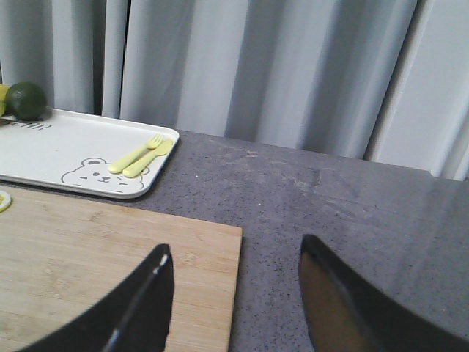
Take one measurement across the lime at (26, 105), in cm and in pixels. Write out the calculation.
Actual span ≈ 6.7 cm
Opposite edges: (26, 82), (26, 119)
Apparent span = 119 - 82 = 37 px
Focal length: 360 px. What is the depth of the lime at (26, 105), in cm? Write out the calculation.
Depth = focal length × actual span / apparent span = 360 × 6.7 / 37 = 65.2 cm
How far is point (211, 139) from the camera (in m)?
0.740
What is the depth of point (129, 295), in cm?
8.1
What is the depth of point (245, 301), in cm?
36.2
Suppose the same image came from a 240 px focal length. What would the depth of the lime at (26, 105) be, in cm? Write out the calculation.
Depth = focal length × actual span / apparent span = 240 × 6.7 / 37 = 43.5 cm
